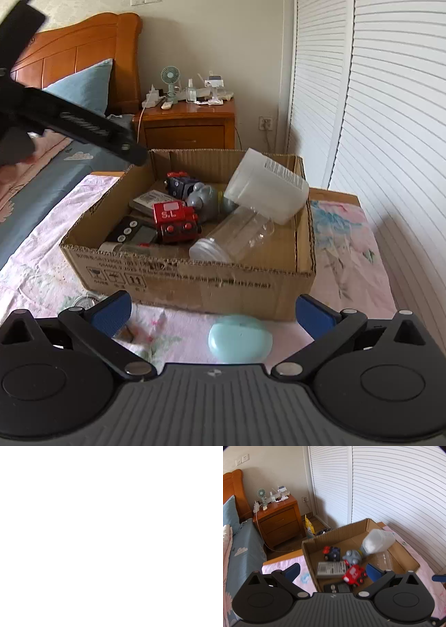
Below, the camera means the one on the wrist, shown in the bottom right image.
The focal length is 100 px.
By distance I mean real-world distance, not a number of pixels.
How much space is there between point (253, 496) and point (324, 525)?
100.2cm

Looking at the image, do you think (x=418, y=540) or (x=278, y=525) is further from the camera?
(x=278, y=525)

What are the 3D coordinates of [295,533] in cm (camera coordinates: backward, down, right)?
(-110.8, -6.2, -42.8)

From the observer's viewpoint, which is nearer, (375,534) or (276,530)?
(375,534)

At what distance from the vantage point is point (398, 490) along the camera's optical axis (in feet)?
1.248

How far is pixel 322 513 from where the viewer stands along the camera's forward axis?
1.371 m

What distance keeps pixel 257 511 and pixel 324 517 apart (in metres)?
0.855

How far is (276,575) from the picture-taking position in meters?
0.080

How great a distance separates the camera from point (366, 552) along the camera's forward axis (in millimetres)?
262

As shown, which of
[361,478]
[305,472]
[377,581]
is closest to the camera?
[377,581]

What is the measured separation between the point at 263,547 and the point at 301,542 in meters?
0.431

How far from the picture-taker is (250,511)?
0.788m

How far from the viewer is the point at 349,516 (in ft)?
2.676

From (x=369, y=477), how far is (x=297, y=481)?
0.994 metres

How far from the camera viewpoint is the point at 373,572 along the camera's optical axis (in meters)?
0.113

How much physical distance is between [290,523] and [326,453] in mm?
769

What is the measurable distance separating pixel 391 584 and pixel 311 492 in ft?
4.727

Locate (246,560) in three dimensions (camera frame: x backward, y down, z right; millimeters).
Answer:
(-451, 125, -515)

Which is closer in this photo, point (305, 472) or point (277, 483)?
point (277, 483)

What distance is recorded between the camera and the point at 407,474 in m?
0.295

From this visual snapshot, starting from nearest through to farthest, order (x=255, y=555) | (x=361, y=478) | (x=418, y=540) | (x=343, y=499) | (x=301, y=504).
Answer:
1. (x=418, y=540)
2. (x=361, y=478)
3. (x=255, y=555)
4. (x=343, y=499)
5. (x=301, y=504)

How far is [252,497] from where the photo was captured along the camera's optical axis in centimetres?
85.6

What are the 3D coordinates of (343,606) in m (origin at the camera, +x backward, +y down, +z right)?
(-0.048, 0.037, 0.005)
